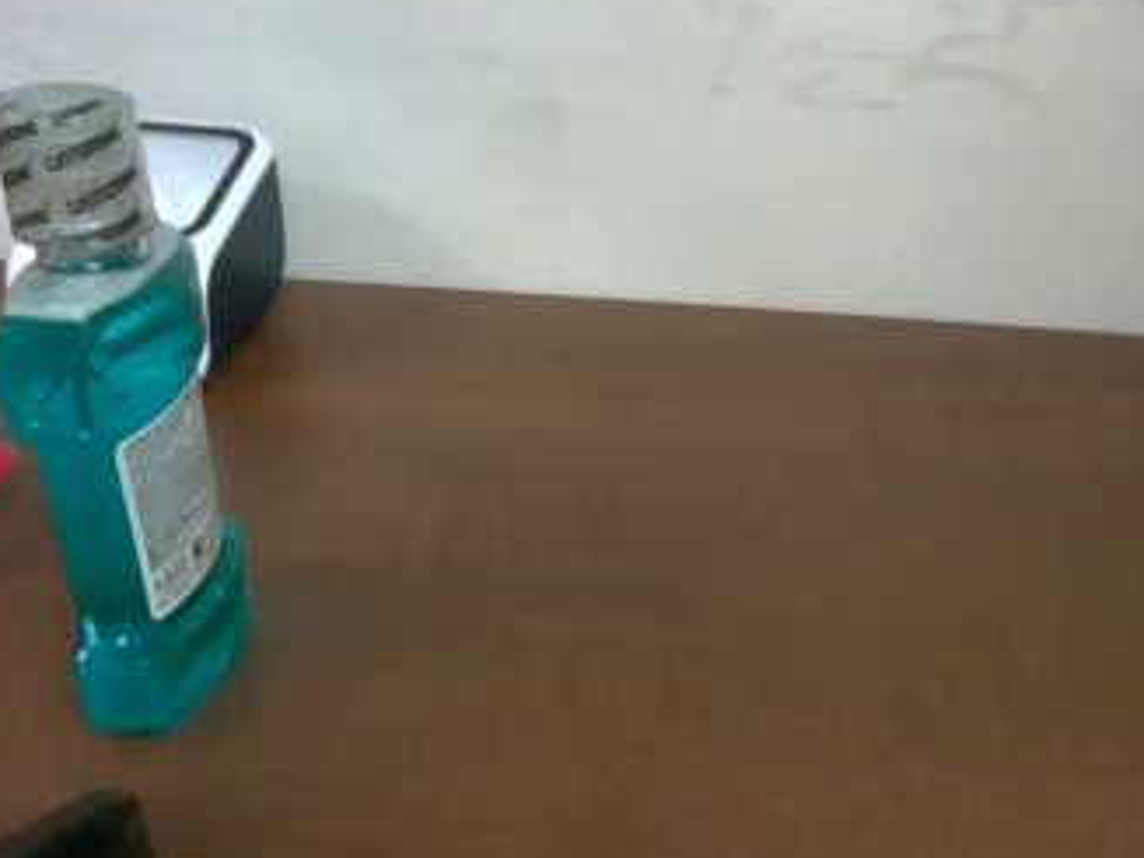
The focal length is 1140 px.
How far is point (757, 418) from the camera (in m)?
0.52
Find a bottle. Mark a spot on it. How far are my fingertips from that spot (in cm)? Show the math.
Where the fingertips would meet: at (697, 854), depth ~ 9.5 cm
Bottle: at (99, 334), depth ~ 27.2 cm
Forward = object depth - fingertip depth = 27.2 - 9.5 = 17.7 cm
Right of the fingertips ~ -14.4 cm
Down from the fingertips ~ -5.9 cm
Distance = sqrt(forward**2 + right**2 + down**2) = sqrt(17.7**2 + (-14.4)**2 + (-5.9)**2) = 23.6 cm
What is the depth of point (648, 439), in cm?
50.1
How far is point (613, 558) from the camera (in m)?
0.42
